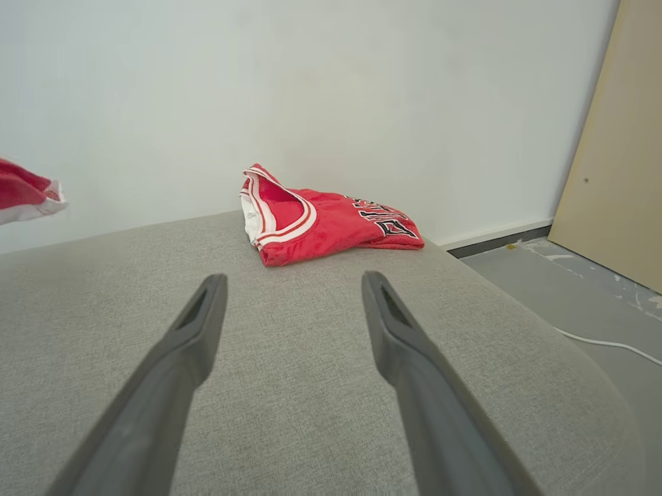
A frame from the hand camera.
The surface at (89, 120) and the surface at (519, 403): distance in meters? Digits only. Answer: 0.683
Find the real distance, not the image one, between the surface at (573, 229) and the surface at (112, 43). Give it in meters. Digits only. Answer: 1.216
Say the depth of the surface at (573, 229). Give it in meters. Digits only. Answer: 1.036
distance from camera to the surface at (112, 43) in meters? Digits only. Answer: 0.499
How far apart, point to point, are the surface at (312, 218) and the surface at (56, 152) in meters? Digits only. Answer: 0.475
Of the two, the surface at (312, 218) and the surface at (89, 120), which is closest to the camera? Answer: surface at (312, 218)
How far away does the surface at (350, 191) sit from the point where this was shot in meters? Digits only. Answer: 0.781
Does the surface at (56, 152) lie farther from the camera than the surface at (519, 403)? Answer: Yes.
